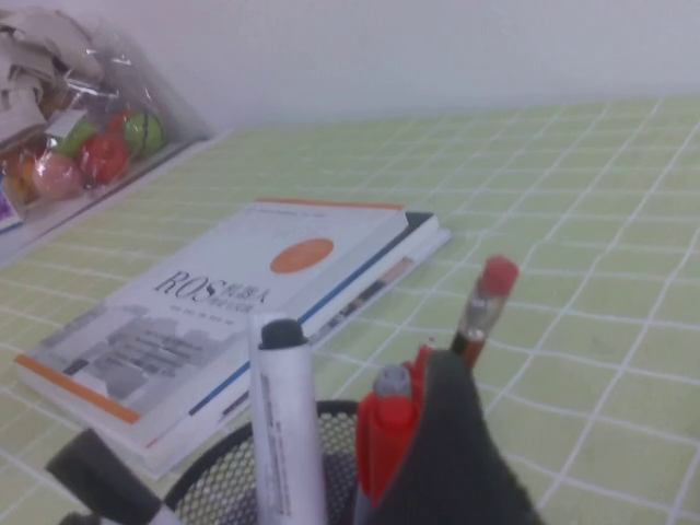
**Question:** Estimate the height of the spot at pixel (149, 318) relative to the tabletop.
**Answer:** It's 3.7cm up.

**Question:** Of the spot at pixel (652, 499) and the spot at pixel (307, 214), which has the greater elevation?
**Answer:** It's the spot at pixel (307, 214).

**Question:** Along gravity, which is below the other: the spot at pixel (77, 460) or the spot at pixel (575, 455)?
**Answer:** It's the spot at pixel (575, 455).

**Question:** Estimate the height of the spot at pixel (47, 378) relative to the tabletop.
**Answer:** Its height is 3.5cm.

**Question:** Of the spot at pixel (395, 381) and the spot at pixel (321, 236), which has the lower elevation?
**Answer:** The spot at pixel (321, 236) is lower.

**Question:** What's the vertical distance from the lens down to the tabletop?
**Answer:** It's 23.7cm up.

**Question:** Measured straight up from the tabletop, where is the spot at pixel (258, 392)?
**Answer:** It's 12.0cm up.

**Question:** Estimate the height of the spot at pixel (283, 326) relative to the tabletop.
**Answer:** It's 13.6cm up.

